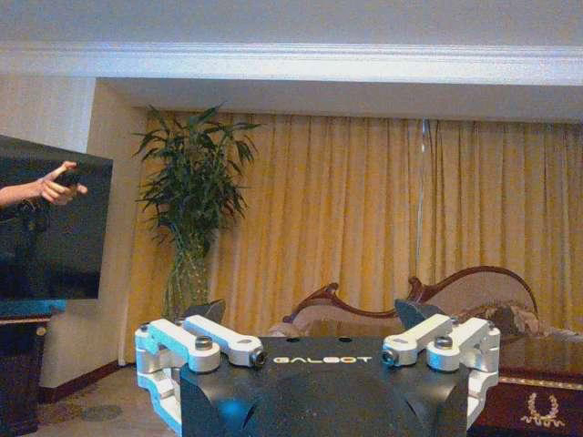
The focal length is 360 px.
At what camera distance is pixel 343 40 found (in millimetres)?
2379

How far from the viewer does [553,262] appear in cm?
294.2

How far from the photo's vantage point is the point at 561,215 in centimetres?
298.1

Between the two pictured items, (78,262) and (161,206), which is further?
(161,206)

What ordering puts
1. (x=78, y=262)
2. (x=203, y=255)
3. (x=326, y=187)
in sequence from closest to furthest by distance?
1. (x=78, y=262)
2. (x=203, y=255)
3. (x=326, y=187)

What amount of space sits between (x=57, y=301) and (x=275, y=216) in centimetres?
172.8

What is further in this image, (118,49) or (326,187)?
(326,187)

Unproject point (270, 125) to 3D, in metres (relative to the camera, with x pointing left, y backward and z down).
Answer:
(0.208, -3.271, -0.894)

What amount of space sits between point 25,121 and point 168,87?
105.2 centimetres

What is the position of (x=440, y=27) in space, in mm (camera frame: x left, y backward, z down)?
(-903, -2175, -1196)

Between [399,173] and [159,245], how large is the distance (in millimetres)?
2222

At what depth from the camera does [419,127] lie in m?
3.147

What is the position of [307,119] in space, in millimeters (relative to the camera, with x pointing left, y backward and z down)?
(-132, -3247, -938)

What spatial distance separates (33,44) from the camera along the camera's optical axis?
2.634 meters

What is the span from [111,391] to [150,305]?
771 millimetres

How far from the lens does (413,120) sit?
3.160 m

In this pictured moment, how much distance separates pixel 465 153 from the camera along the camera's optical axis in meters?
3.114

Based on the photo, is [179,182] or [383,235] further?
[383,235]

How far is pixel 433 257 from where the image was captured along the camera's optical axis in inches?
118.10

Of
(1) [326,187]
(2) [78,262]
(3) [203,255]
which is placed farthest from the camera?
(1) [326,187]

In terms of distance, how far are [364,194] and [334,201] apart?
268mm

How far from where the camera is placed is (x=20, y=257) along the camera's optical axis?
6.614ft

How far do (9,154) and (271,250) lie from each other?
6.260 feet
